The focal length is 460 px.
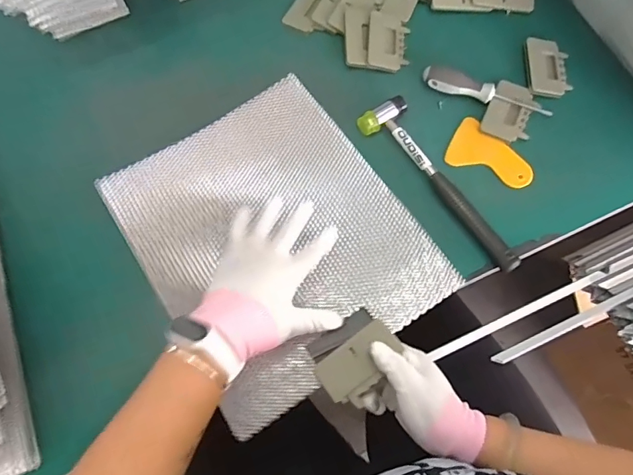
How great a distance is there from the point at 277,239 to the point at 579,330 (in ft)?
2.159

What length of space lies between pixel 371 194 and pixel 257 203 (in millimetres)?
128

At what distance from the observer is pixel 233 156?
542 millimetres

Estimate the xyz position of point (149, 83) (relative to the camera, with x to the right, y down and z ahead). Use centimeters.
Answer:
(-22.4, -20.7, 61.3)

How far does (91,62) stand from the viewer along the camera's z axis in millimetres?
607

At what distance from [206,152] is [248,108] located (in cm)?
7.8

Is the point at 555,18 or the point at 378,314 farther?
the point at 555,18

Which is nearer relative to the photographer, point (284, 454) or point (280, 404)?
point (280, 404)

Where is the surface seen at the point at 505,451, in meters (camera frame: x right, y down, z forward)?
(0.169, 0.191, 0.406)

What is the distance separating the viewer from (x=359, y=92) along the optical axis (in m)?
0.573

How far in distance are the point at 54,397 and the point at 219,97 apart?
1.415ft

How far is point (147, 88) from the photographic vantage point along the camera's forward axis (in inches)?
24.11

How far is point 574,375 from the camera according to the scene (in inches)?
35.47

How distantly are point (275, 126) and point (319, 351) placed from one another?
0.271 m

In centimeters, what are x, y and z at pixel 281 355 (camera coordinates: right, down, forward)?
(-3.7, 12.1, 47.0)

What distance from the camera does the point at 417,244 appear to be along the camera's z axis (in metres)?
0.496

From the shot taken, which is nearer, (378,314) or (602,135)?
(378,314)

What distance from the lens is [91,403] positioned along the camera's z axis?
58.6cm

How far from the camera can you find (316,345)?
47.0 cm

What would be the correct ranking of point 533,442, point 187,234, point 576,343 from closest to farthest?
point 533,442, point 187,234, point 576,343

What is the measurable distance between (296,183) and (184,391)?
0.821 ft

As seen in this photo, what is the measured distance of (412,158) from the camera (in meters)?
0.533

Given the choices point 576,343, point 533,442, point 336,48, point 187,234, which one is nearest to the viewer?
point 533,442
